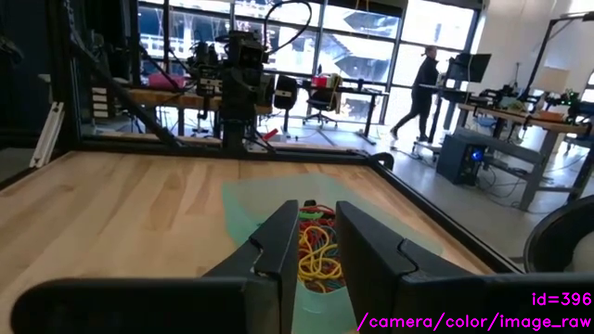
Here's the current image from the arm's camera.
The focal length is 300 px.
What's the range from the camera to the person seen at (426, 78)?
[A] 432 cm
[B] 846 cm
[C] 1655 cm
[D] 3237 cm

[A]

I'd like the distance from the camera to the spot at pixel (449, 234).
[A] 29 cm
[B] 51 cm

[B]

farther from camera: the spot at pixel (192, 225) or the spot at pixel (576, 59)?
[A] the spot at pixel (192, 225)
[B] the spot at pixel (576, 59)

[B]

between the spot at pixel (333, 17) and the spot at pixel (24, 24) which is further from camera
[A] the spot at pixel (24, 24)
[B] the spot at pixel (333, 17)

[B]

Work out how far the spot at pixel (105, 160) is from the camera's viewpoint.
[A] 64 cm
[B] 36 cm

[A]

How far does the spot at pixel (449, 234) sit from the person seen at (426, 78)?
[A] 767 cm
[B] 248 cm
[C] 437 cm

[C]

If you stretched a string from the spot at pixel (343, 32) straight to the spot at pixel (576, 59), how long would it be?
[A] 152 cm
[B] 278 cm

[B]

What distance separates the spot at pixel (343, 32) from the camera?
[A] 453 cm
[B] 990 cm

[A]

